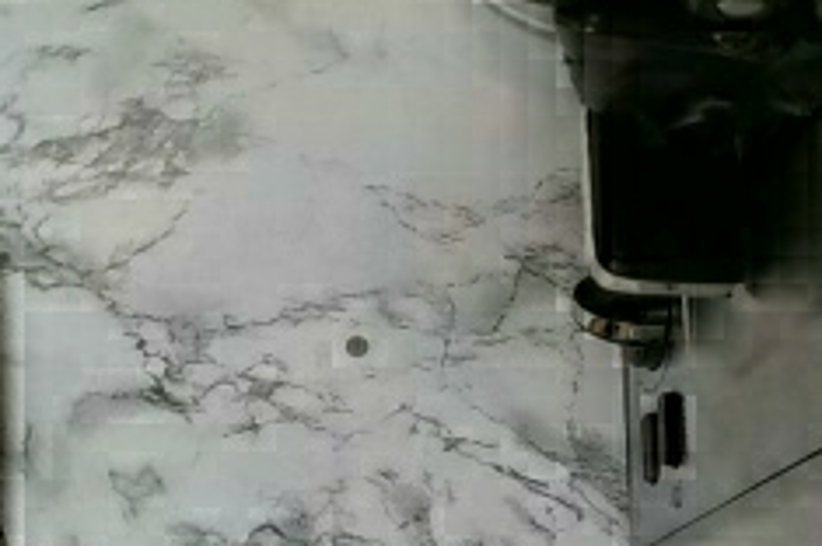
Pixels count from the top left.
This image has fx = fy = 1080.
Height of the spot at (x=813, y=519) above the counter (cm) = 12
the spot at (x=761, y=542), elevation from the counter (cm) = 10
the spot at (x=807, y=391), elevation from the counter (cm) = 13
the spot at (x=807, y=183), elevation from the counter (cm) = 13
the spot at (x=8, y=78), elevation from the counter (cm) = 0
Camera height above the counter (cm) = 28
